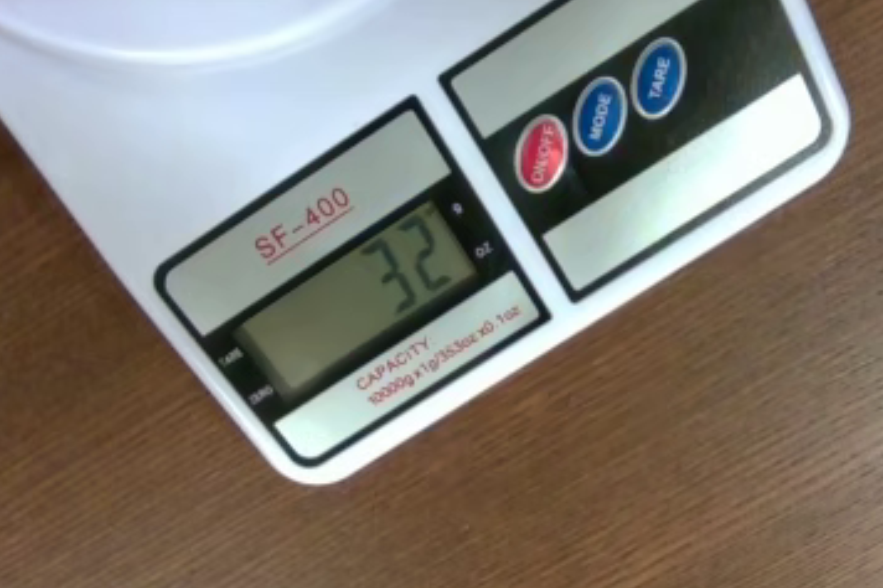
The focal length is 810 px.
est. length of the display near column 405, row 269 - 0.05 m
